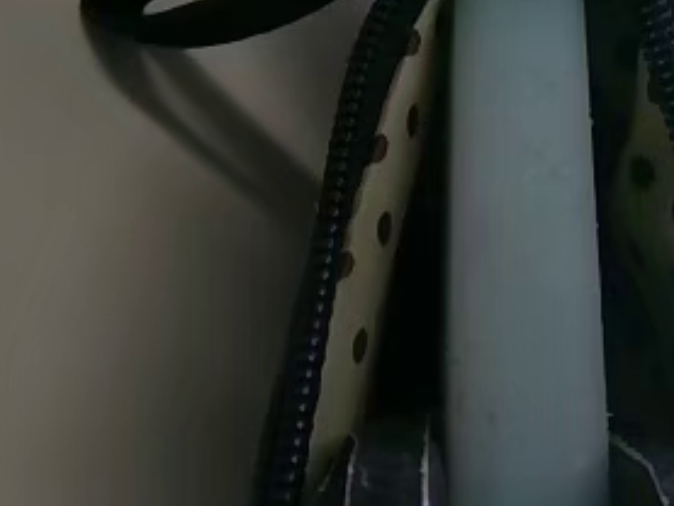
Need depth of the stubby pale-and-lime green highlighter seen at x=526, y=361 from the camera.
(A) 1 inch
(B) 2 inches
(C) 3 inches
(C)
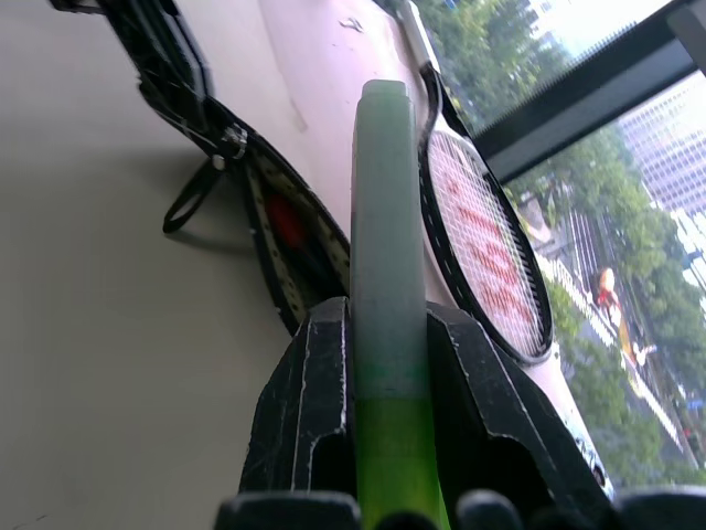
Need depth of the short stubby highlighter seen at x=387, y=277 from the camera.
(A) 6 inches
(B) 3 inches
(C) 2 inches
(B)
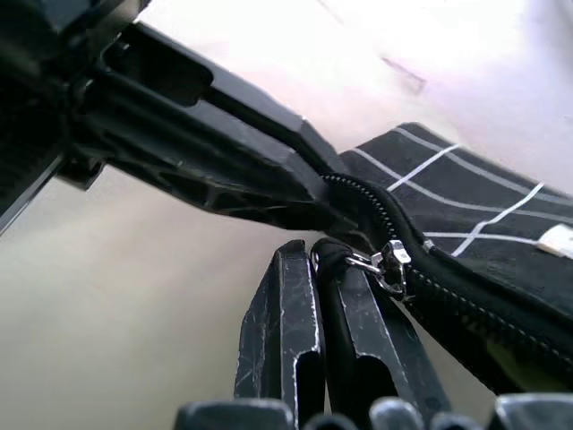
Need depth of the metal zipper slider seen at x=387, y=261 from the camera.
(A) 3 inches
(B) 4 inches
(A)
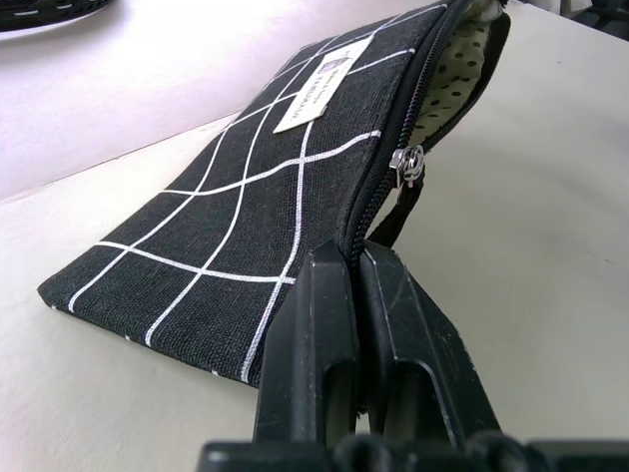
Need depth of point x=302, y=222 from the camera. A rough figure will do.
5 inches
